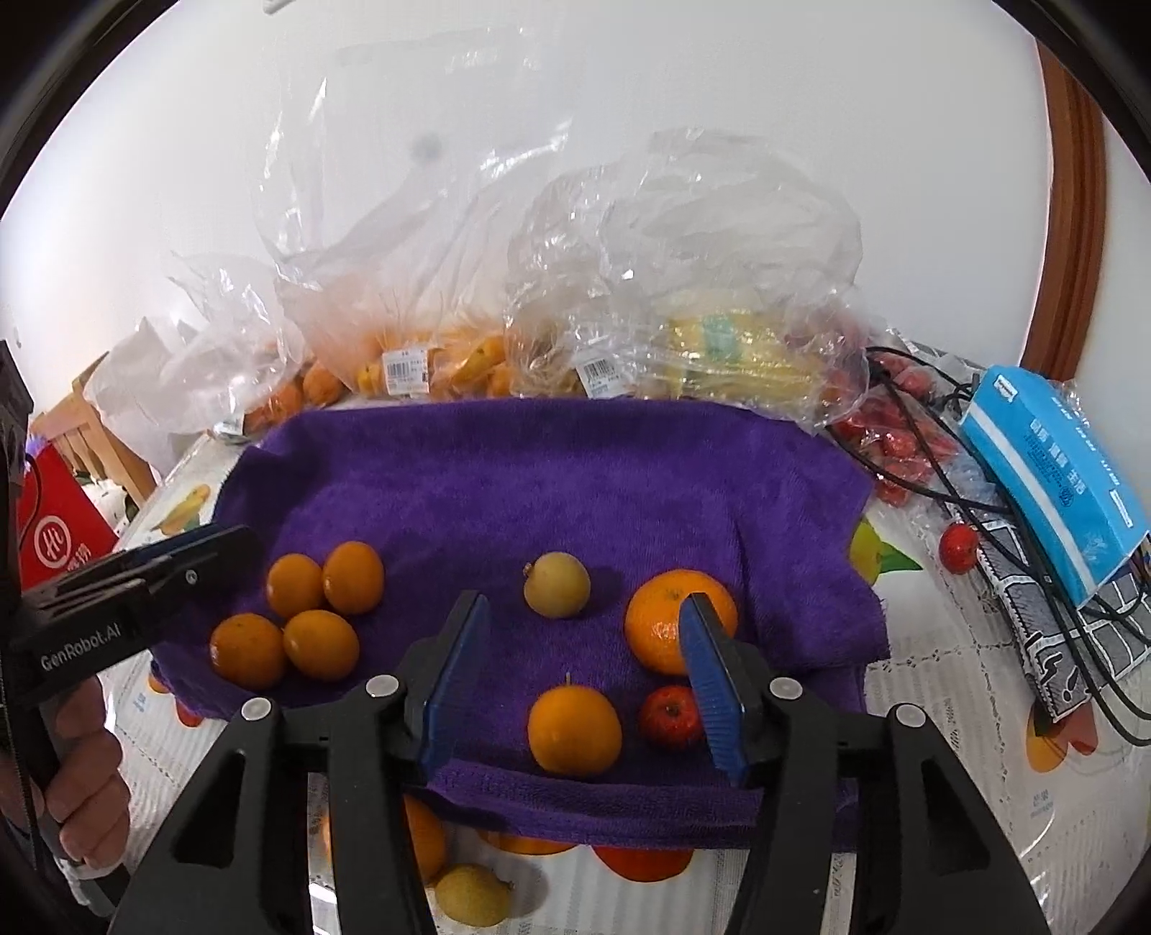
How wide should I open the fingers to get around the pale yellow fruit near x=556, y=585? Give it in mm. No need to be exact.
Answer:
28 mm.
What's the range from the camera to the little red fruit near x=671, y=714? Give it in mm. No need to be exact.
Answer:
134 mm.
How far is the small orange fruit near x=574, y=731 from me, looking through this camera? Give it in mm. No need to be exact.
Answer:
127 mm.
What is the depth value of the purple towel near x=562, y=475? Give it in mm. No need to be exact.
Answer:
255 mm.
